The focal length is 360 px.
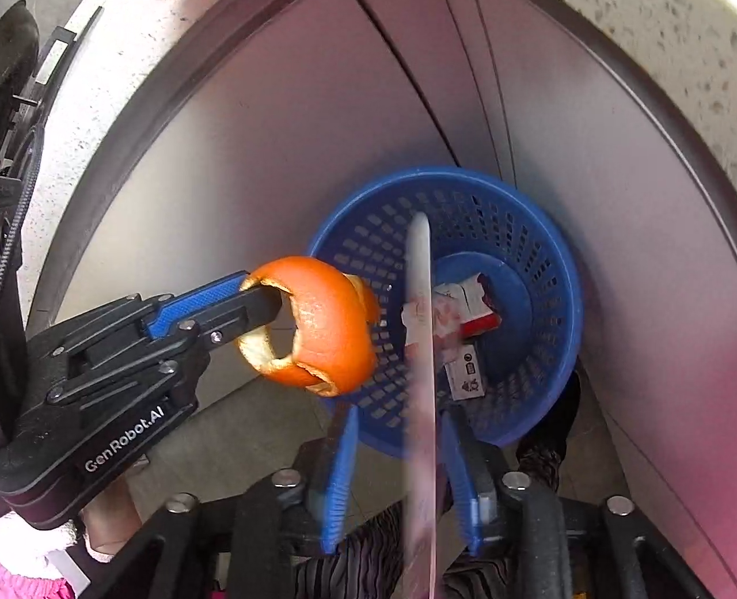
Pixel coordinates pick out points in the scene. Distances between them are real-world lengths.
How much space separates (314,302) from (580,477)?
2.578 ft

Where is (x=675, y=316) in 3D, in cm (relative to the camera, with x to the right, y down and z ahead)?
(14.4, 0.6, 12.1)

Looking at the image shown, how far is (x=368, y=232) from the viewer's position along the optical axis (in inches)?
12.91

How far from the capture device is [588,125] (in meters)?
0.12

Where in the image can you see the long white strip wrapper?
(420,409)

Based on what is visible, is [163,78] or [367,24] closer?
[163,78]

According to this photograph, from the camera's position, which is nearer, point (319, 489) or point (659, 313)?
point (319, 489)

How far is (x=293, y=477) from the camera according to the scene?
76 mm

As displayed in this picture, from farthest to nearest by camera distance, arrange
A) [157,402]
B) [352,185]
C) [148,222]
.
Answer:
[352,185]
[148,222]
[157,402]

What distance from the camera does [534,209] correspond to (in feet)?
0.80

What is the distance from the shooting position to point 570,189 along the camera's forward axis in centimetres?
19.2

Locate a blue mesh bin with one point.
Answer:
(557, 277)

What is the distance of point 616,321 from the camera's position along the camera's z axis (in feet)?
0.75

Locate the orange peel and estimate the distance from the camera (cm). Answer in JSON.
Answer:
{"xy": [322, 334], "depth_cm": 13.7}

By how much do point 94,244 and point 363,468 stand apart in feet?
2.65

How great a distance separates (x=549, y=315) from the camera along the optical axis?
300 millimetres

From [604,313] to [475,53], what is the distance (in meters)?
0.23

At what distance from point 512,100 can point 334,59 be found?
11.8cm

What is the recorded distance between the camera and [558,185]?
0.701ft

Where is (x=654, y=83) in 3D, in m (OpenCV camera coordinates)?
(0.081, -0.066, 0.063)
